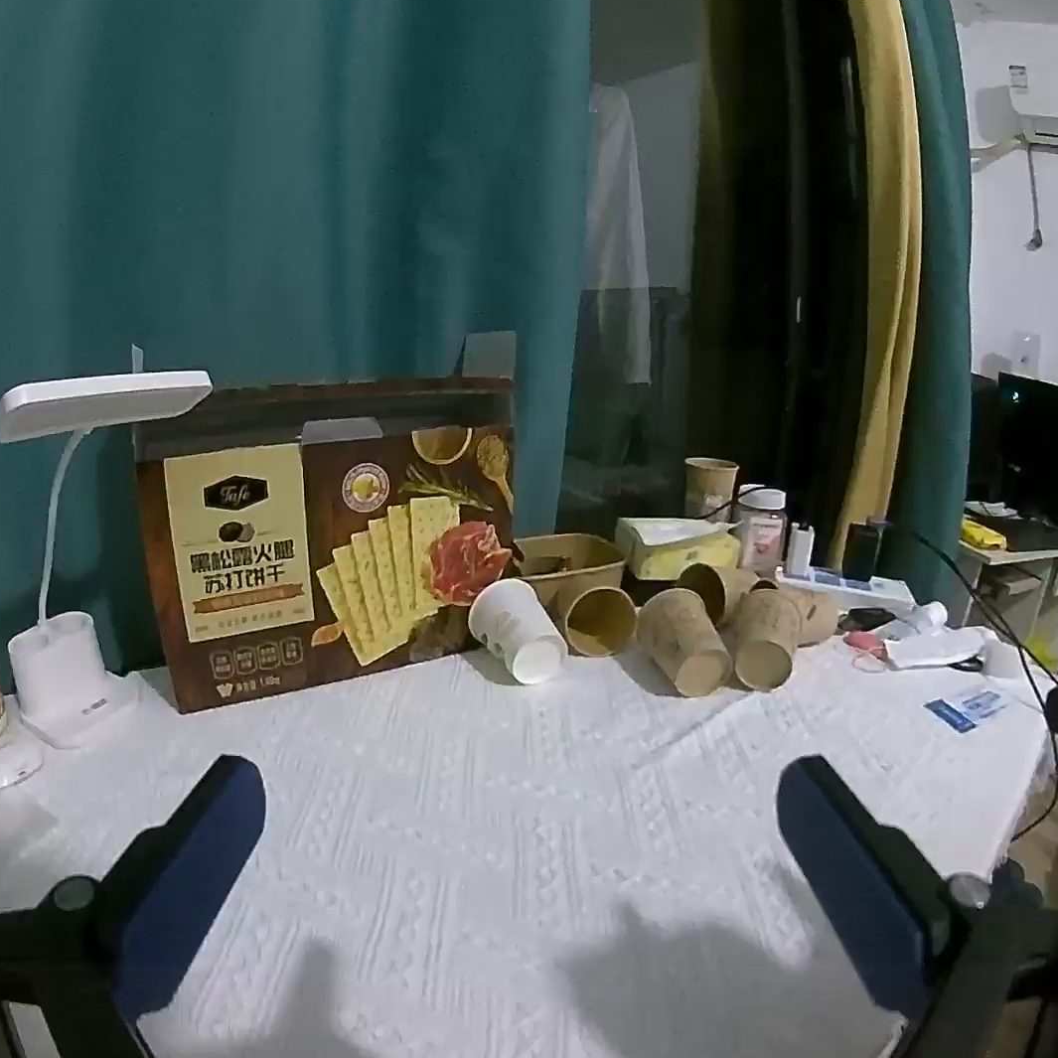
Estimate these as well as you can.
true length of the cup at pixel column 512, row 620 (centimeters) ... 10.2
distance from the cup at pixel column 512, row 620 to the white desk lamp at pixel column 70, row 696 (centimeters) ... 40.9
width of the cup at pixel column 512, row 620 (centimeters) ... 6.3
